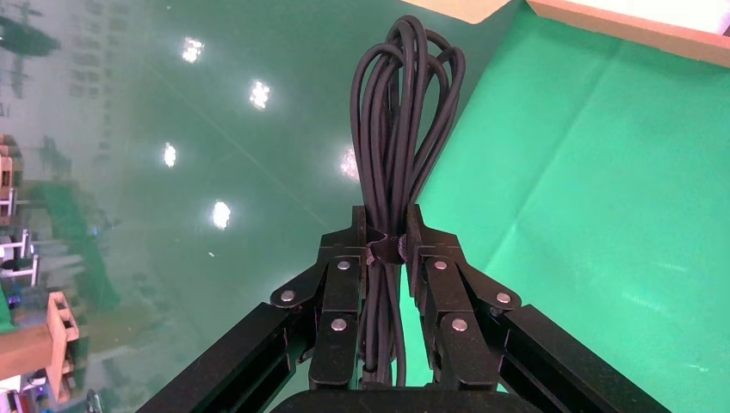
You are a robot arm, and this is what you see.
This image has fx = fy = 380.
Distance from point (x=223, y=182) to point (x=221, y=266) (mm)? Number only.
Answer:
169
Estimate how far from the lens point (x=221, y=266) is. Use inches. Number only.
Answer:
30
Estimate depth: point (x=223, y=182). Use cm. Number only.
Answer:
73
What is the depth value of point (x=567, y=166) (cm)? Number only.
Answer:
38
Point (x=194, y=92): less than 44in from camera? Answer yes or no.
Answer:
Yes.
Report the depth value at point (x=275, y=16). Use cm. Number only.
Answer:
61
